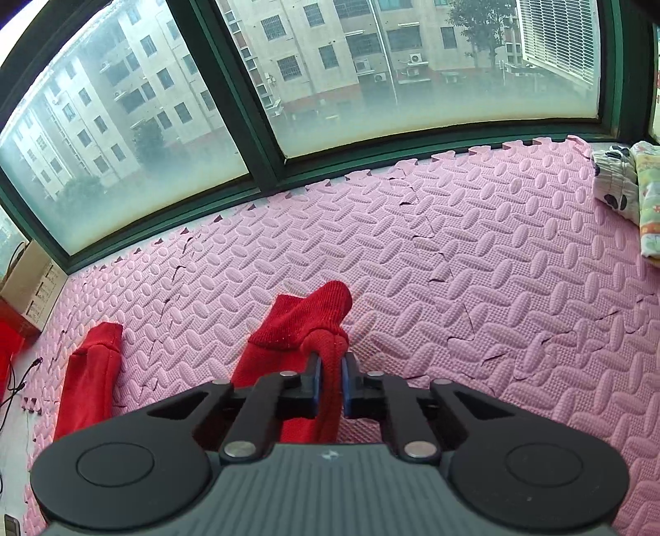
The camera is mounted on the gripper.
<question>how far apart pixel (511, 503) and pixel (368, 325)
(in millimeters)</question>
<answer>approx 198 millimeters</answer>
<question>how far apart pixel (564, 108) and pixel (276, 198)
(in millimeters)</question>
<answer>approx 497 millimeters</answer>
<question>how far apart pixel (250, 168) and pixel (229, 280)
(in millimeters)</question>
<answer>approx 179 millimeters</answer>
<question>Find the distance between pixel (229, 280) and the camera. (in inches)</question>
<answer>Estimated at 12.5 inches.</answer>
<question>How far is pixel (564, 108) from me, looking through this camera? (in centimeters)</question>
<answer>Depth: 32.6 centimeters.</answer>
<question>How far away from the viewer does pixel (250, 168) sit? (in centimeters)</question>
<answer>I'd say 39.9 centimeters.</answer>
